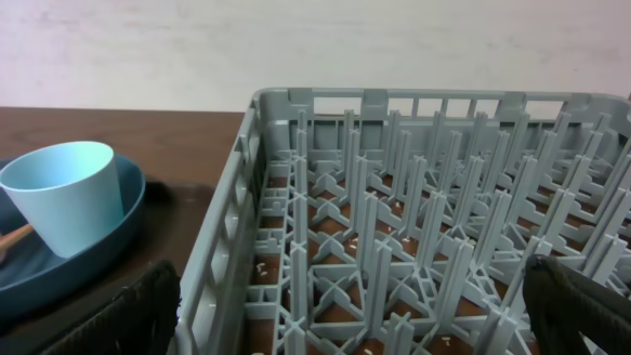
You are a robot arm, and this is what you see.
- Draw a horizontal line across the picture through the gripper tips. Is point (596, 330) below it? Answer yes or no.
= Yes.
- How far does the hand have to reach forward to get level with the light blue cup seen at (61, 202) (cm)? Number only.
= 15.2
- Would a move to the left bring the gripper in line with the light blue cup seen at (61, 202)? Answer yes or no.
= Yes.
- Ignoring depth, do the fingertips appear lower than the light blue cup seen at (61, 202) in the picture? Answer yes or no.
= Yes.
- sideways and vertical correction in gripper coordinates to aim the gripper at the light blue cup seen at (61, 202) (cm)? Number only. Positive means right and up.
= -21.5, -6.9
